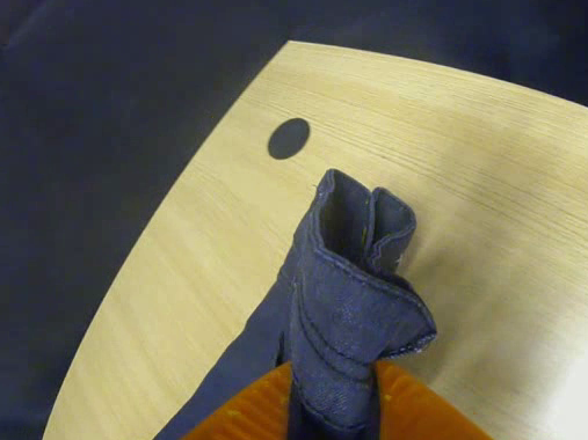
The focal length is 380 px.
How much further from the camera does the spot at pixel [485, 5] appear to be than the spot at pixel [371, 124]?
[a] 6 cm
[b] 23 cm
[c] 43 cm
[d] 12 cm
d
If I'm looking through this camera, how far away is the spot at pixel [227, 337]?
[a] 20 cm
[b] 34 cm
b
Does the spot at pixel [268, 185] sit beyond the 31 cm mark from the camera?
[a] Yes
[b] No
a
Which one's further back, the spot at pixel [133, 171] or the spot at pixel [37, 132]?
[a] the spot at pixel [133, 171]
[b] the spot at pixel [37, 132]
a
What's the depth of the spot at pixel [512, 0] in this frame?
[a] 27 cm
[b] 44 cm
b
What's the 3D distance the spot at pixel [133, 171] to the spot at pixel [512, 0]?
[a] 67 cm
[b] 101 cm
a
